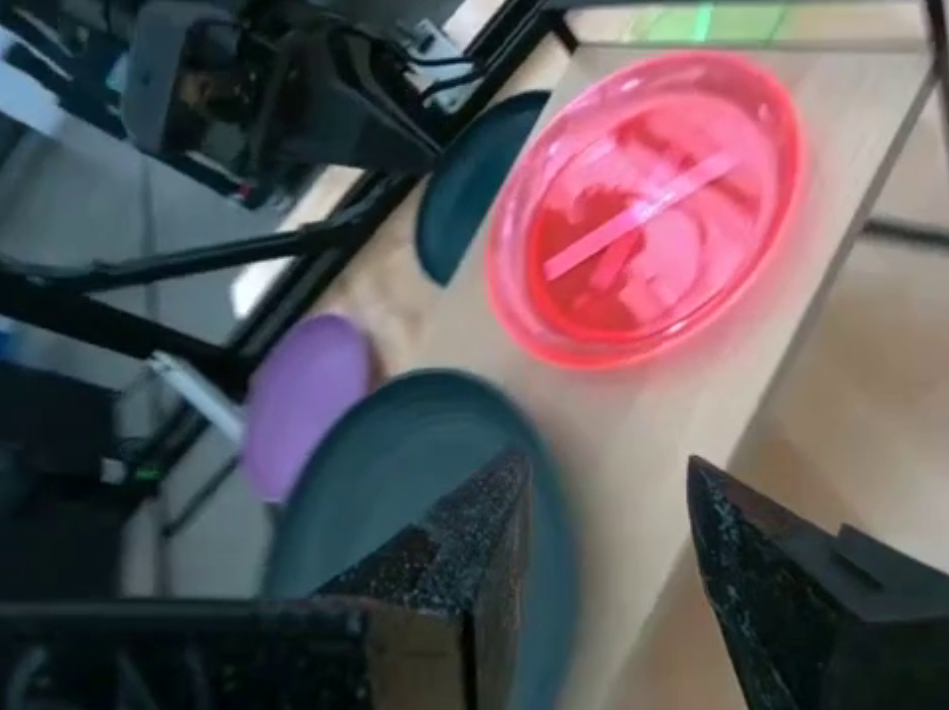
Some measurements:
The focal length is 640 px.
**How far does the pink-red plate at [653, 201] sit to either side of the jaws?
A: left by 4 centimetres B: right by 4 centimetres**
B

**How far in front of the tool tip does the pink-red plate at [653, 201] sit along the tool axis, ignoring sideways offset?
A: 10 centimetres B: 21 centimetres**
B

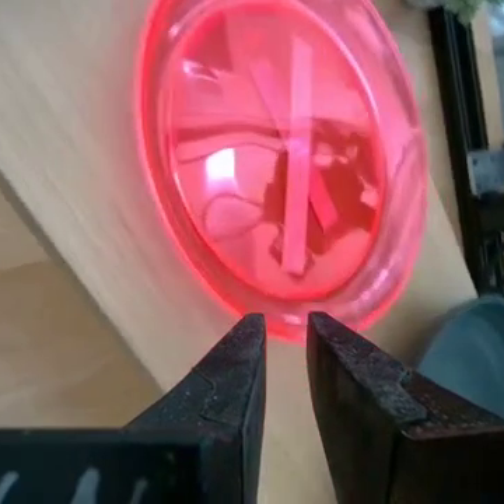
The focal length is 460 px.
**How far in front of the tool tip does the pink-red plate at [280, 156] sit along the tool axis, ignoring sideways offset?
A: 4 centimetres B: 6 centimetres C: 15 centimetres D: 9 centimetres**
D

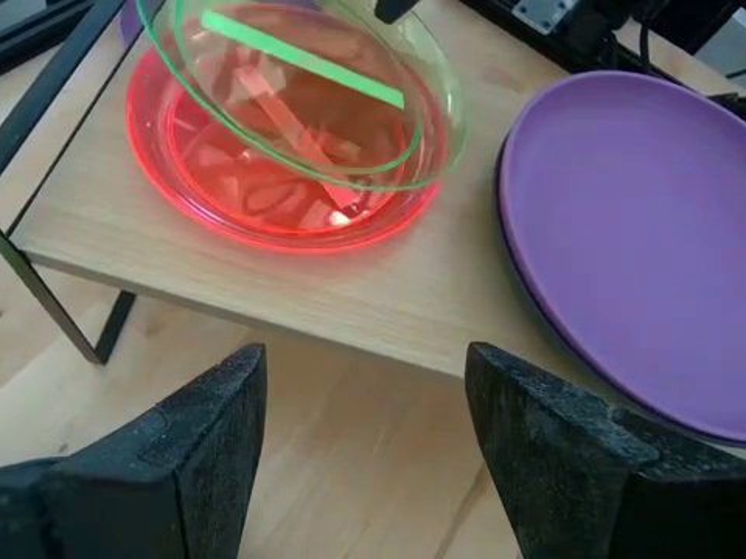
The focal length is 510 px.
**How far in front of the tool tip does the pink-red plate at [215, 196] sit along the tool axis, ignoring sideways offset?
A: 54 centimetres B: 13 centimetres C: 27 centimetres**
B

